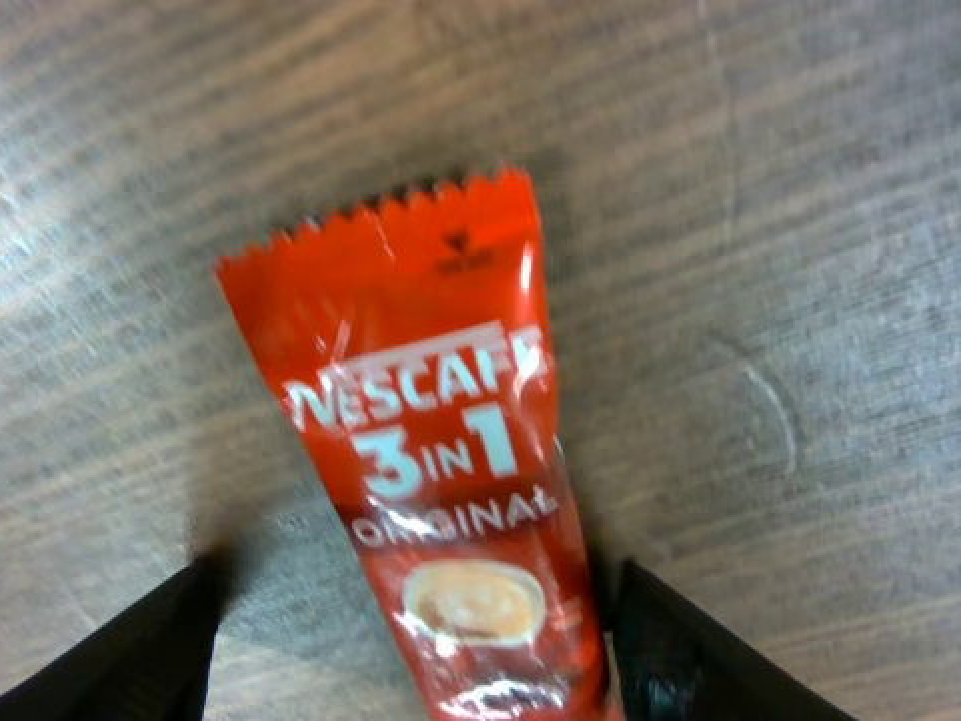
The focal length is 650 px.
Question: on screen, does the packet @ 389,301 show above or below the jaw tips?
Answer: above

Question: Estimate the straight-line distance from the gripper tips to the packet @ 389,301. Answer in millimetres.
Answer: approximately 50 millimetres

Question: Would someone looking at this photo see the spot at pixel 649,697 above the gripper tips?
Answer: no

